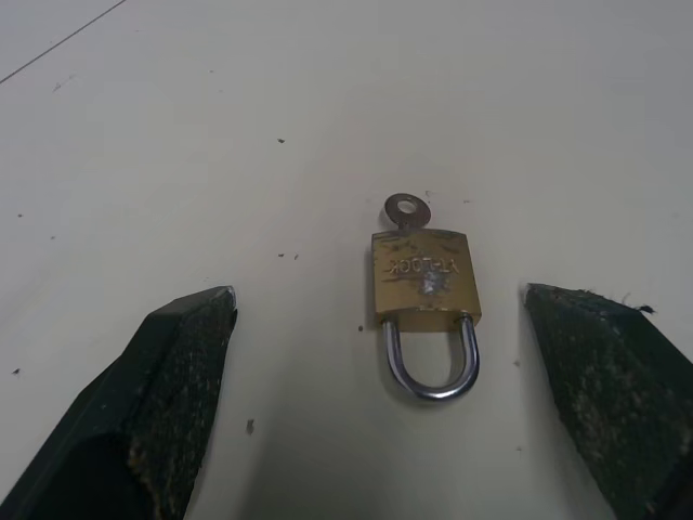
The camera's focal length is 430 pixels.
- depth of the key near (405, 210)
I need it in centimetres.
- 11.8 cm.
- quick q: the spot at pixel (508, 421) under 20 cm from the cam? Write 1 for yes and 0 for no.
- 1
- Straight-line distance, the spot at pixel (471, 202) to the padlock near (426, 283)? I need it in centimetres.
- 4.2 cm.
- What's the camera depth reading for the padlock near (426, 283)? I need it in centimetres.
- 9.4 cm.
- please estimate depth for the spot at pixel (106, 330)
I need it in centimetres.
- 10.1 cm.
